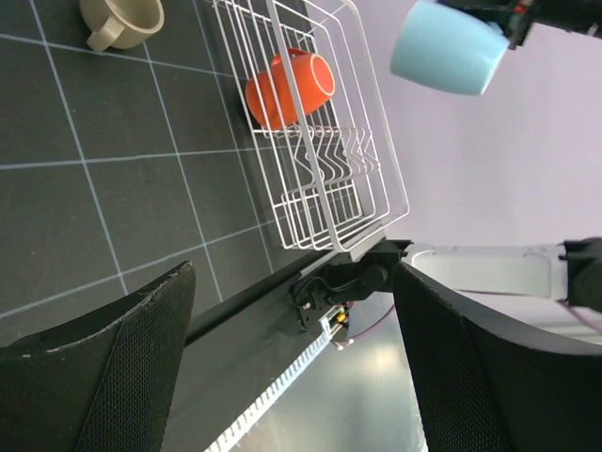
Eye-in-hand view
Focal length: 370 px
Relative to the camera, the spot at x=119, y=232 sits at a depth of 35.0 cm.
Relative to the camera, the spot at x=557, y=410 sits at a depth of 5.9 cm.
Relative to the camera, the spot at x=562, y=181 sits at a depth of 65.8 cm.
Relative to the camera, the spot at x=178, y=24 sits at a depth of 46.1 cm.
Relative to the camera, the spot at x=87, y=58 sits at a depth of 35.5 cm.
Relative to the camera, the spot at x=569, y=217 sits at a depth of 66.7 cm.
